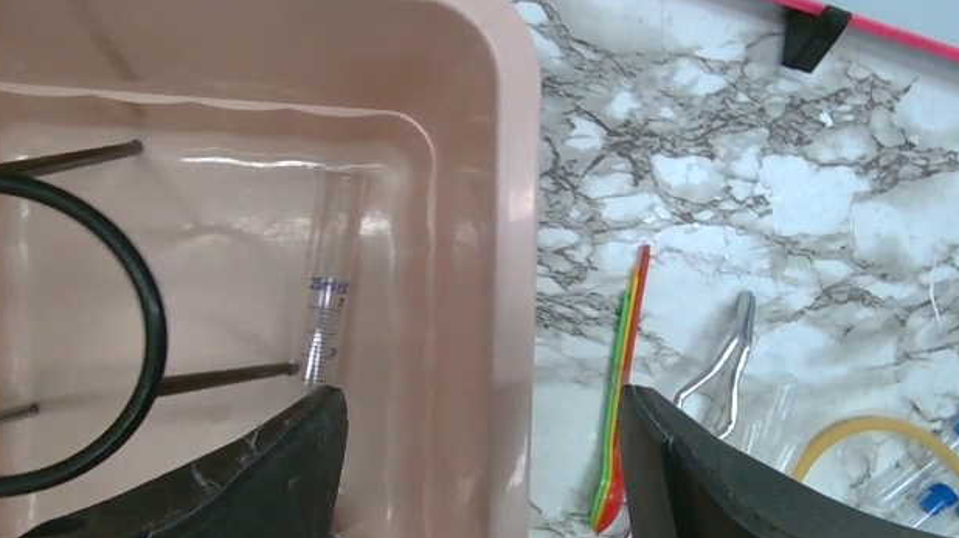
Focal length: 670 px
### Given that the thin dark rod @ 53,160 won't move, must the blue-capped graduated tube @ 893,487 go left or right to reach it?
Left.

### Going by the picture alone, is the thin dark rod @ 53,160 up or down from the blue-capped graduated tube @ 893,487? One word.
Up.

